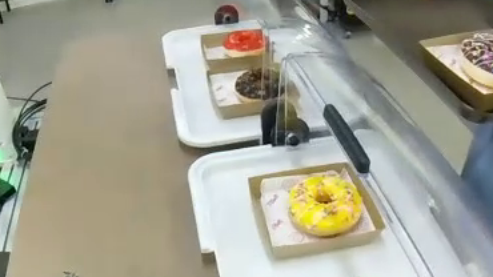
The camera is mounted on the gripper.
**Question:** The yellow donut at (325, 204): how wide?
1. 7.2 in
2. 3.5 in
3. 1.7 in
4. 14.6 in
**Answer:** 2

